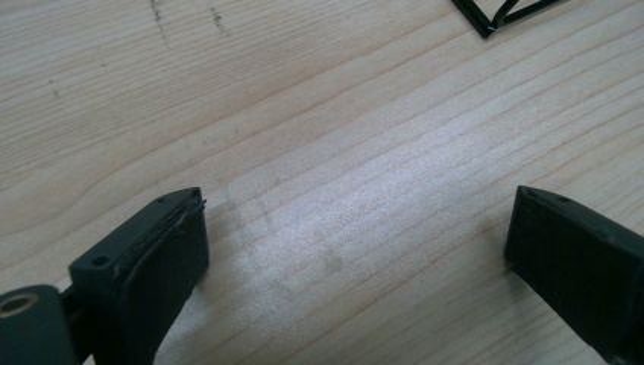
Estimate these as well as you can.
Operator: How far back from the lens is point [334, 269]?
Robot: 10.0 centimeters
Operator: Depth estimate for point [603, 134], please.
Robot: 11.3 centimeters
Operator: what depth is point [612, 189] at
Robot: 10.6 centimeters
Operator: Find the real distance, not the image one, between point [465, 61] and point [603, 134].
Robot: 5.3 centimeters
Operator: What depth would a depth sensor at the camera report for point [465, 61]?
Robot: 12.2 centimeters
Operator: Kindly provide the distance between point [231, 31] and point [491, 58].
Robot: 9.9 centimeters
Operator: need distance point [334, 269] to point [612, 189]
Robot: 9.4 centimeters
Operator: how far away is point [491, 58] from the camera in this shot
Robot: 12.3 centimeters
